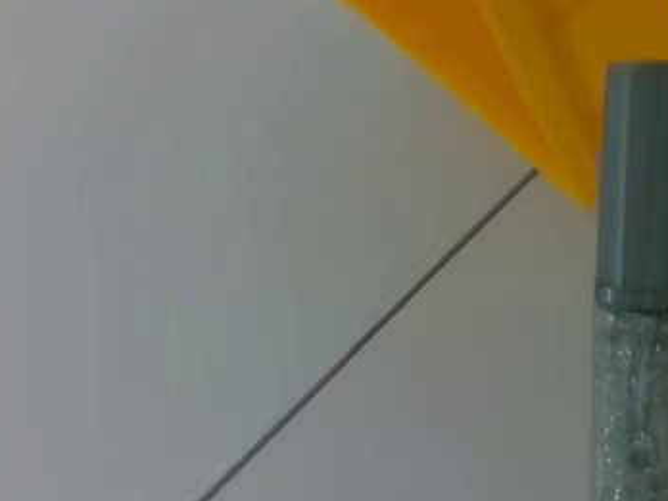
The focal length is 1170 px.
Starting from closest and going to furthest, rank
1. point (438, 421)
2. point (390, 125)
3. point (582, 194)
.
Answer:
point (582, 194) → point (438, 421) → point (390, 125)

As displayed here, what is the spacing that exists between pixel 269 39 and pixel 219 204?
8.0 centimetres

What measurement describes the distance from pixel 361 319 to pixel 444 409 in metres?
0.05

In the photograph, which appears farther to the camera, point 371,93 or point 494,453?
point 371,93

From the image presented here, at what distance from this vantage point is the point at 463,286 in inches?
17.29

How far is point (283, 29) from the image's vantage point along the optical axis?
52.0 cm

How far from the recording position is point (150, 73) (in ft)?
1.78

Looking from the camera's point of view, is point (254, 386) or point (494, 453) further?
point (254, 386)

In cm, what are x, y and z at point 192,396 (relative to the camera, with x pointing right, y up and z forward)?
(-5.7, -5.9, 47.2)

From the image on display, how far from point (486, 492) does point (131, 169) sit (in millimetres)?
224

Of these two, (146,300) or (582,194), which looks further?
(146,300)

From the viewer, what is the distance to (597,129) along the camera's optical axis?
1.169ft

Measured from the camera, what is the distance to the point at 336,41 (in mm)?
505

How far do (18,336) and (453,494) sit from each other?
0.716 feet

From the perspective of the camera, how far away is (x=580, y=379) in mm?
408

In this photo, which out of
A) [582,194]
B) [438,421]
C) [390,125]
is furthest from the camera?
[390,125]

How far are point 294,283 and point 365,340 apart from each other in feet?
0.14

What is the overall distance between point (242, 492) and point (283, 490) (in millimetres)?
17

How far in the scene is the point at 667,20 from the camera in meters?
0.35

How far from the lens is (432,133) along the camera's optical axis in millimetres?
469

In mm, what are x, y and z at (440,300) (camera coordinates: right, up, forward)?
(40, -19, 441)

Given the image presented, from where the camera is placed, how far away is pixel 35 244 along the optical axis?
536mm

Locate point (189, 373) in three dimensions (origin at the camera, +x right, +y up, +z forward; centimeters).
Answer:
(-5.9, -5.0, 47.6)
